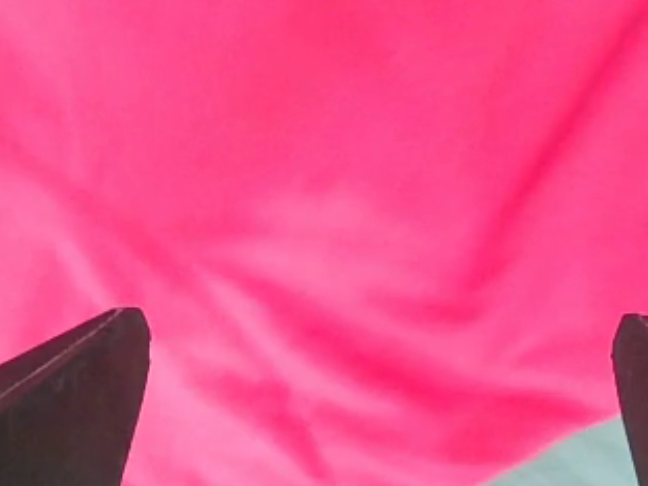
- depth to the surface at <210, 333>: 25 cm
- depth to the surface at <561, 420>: 26 cm
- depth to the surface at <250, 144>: 22 cm
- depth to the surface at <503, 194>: 22 cm
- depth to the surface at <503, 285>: 23 cm
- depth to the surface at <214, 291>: 24 cm
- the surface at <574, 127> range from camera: 22 cm
